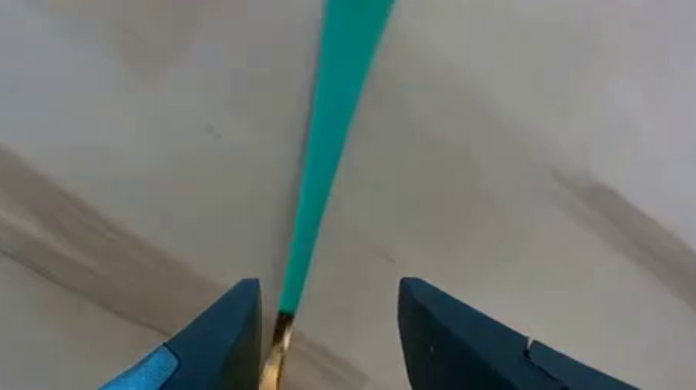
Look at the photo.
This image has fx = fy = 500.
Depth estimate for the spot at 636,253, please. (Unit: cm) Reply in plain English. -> From the viewpoint of this photo, the spot at 636,253 is 14.2cm away.
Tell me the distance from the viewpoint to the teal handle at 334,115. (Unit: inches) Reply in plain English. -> From where the picture was taken, the teal handle at 334,115 is about 4.8in away.
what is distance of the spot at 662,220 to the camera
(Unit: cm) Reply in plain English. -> Along the camera's viewing axis, the spot at 662,220 is 14.2cm out.
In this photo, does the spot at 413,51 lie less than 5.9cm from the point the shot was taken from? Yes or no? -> No
